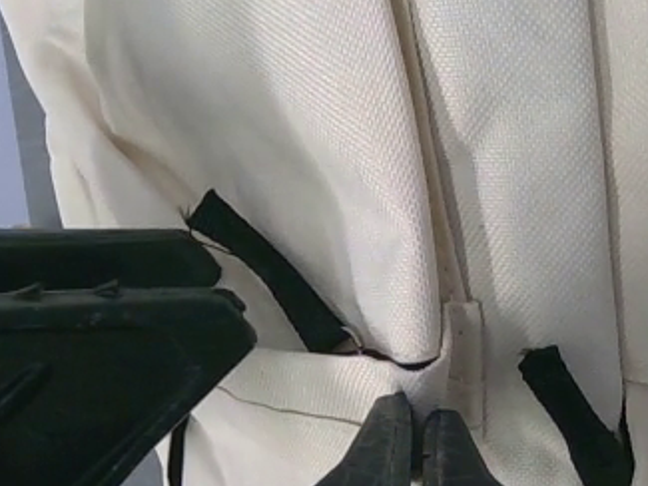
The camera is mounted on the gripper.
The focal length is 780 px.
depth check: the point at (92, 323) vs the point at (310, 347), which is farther The point at (310, 347) lies farther out.
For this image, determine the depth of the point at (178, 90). Somewhere near 0.180 m.
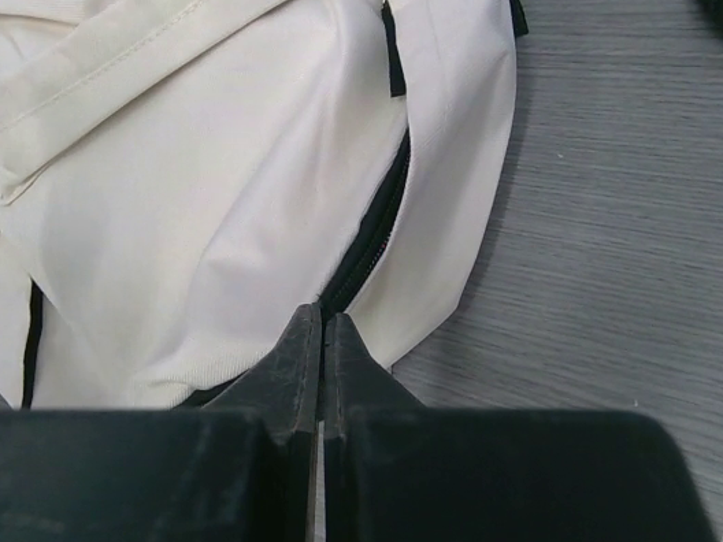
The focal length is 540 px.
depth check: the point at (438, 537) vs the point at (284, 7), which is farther The point at (284, 7) lies farther out.
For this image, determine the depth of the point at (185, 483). Somewhere near 0.031 m.
